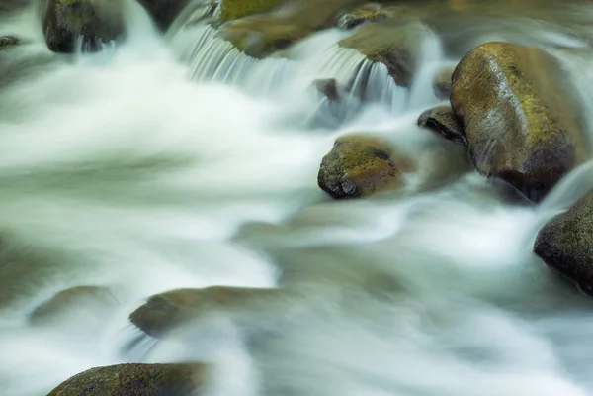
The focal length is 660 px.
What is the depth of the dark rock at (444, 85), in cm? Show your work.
Edge pixels: (445, 67), (441, 99)
True span: about 38.4 cm
Span in the image = sqrt((445 - 441)^2 + (99 - 67)^2) = 32 px
Distance from the camera = focal length * true span / span in the image = 660 * 38.4 / 32 = 792.0 cm
